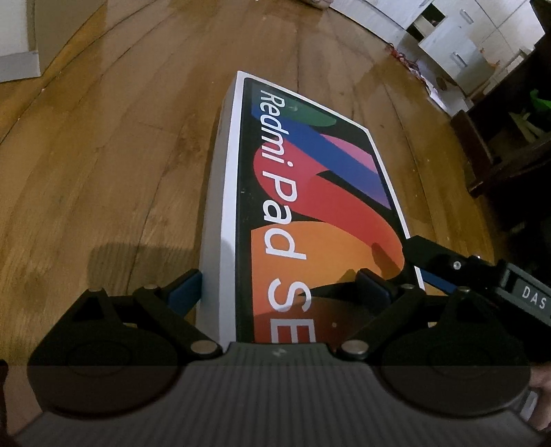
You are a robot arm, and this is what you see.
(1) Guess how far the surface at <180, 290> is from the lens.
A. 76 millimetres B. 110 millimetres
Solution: B. 110 millimetres
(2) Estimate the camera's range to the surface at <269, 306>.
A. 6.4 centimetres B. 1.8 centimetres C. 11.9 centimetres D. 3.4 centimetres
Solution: C. 11.9 centimetres
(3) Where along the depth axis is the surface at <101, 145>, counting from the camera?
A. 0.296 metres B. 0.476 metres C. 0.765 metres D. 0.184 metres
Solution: D. 0.184 metres
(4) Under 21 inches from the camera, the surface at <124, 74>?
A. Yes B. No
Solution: A. Yes
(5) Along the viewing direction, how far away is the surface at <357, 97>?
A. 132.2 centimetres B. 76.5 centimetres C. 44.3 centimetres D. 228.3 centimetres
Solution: C. 44.3 centimetres
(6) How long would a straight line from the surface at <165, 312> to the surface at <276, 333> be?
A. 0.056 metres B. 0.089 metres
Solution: A. 0.056 metres
